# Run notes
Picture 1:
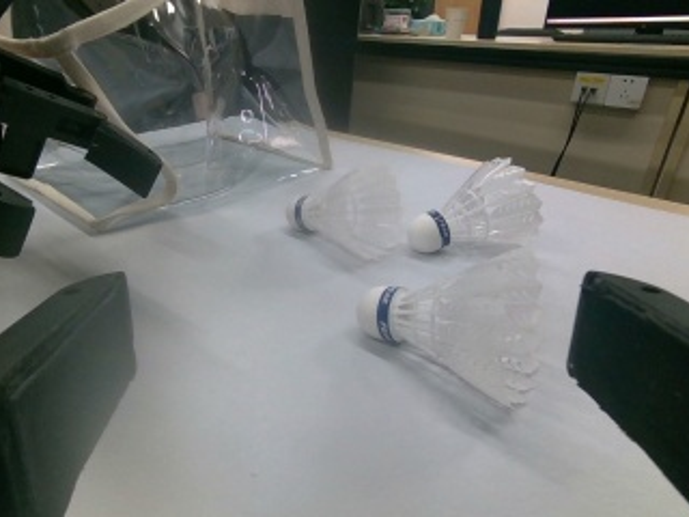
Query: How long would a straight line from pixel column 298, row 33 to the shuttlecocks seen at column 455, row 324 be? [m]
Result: 0.317 metres
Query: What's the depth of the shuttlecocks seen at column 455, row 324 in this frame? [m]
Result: 0.188 metres
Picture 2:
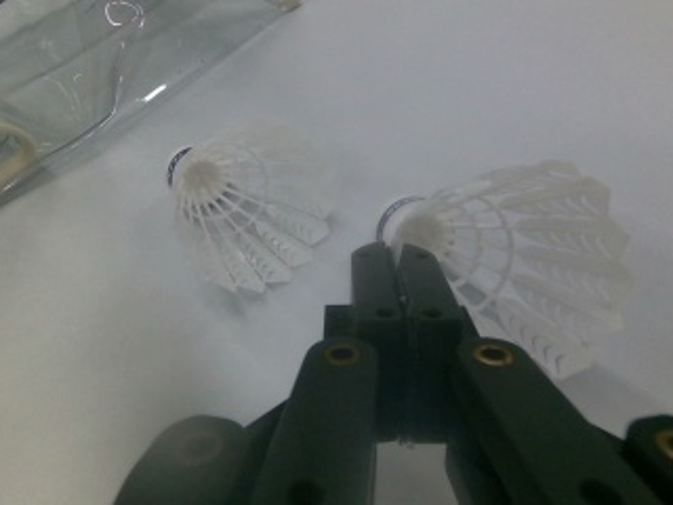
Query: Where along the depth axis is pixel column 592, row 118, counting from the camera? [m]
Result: 0.187 metres
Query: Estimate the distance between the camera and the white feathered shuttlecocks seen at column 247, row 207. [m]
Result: 0.200 metres
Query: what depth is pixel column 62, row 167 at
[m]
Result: 0.260 metres
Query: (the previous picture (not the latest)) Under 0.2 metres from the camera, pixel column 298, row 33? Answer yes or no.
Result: no
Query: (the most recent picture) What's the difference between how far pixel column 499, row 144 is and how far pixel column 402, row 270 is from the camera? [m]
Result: 0.092 metres
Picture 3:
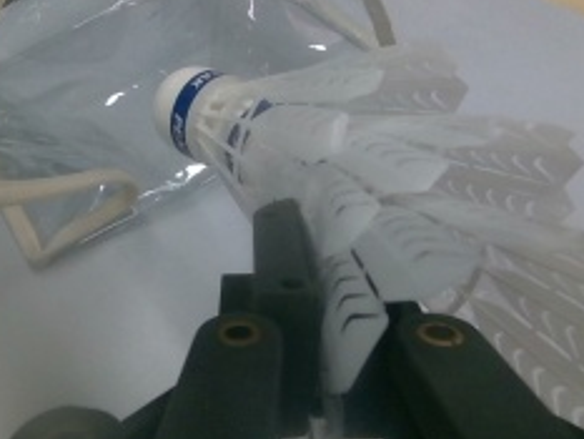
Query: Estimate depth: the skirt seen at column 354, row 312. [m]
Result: 0.077 metres
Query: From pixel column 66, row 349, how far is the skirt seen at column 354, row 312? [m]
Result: 0.218 metres
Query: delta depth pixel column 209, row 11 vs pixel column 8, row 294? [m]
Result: 0.122 metres
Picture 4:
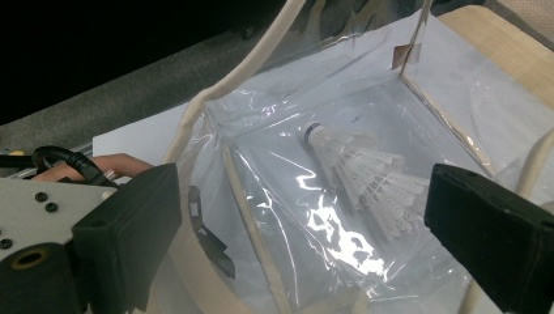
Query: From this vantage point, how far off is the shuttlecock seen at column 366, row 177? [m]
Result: 0.245 metres
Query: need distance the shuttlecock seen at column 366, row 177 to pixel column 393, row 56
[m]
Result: 0.165 metres
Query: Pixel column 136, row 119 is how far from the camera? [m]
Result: 1.273 metres
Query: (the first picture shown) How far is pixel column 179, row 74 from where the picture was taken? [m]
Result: 0.341 metres
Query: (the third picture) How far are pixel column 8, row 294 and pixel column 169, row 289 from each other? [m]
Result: 0.088 metres
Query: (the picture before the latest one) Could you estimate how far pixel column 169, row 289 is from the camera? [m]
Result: 0.267 metres
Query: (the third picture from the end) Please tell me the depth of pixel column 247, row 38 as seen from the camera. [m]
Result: 0.286 metres
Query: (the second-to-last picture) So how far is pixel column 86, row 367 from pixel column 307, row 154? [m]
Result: 0.179 metres
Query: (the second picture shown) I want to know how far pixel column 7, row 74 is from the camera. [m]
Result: 0.335 metres
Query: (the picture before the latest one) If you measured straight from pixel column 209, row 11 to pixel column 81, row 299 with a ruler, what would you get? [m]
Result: 0.239 metres
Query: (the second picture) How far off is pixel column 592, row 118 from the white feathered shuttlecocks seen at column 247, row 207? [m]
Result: 0.151 metres
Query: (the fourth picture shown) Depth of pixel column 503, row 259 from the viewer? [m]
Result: 0.067 metres
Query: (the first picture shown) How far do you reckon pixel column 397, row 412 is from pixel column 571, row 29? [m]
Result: 1.736 metres
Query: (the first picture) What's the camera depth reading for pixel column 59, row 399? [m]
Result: 0.058 metres
